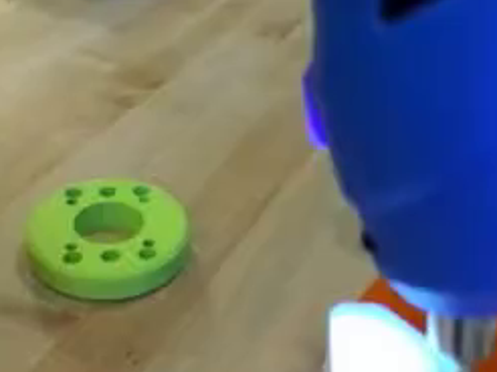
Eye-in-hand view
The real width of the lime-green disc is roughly three inches.
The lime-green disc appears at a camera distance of seventeen inches.
